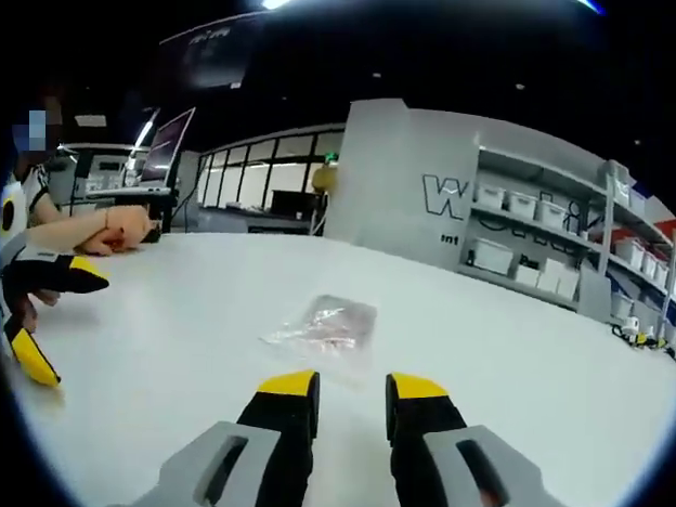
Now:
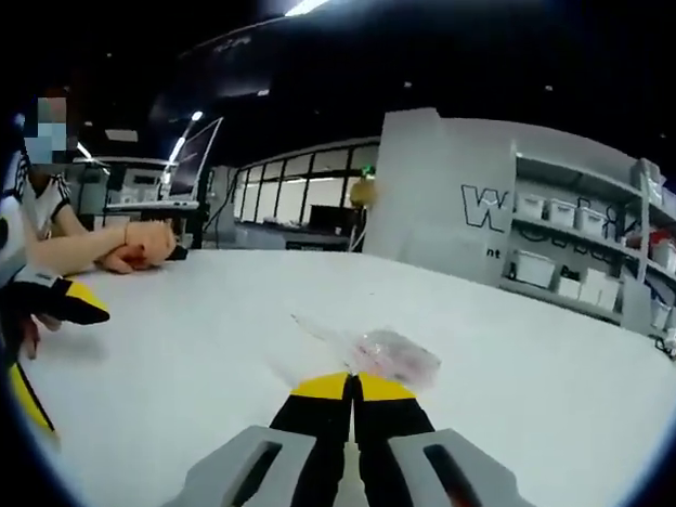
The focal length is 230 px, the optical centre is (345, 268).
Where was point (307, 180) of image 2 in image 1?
[270, 165]
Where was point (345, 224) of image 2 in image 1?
[305, 209]
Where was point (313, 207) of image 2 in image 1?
[275, 192]
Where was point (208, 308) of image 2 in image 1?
[187, 282]
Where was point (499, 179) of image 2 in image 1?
[461, 169]
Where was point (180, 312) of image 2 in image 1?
[163, 286]
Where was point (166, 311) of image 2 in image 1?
[151, 286]
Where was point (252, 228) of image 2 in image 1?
[215, 212]
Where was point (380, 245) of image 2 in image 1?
[341, 230]
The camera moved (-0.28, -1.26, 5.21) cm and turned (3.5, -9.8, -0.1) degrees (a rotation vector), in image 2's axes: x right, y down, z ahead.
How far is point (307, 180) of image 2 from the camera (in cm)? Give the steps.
In image 1: (270, 165)
Lens distortion: too large to triangulate
Depth: about 430.7 cm
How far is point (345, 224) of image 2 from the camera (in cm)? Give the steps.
In image 1: (305, 209)
Lens distortion: small
Without the rotation = (305, 209) rotated by (-3.5, 9.8, 0.1) degrees = (345, 225)
Disparity in y = 225 - 224 = 1 px, too small to triangulate
Depth: about 276.7 cm
